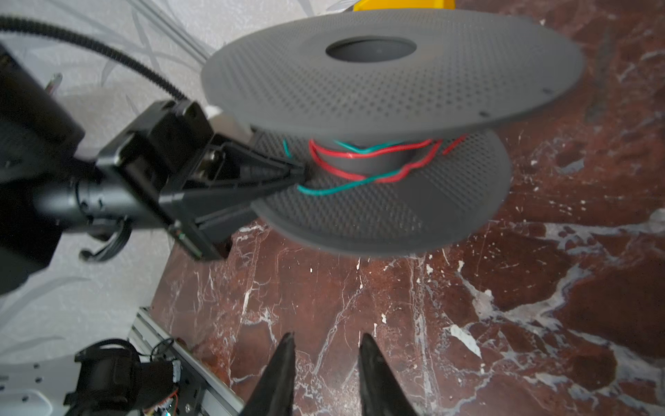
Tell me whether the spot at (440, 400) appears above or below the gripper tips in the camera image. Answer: Below
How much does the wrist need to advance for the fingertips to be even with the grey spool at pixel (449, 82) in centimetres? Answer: 4.6 cm
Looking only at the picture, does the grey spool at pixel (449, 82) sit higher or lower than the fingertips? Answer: Higher
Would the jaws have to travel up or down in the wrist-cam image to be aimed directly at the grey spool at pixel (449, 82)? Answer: Up
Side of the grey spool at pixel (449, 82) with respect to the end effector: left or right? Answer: Right
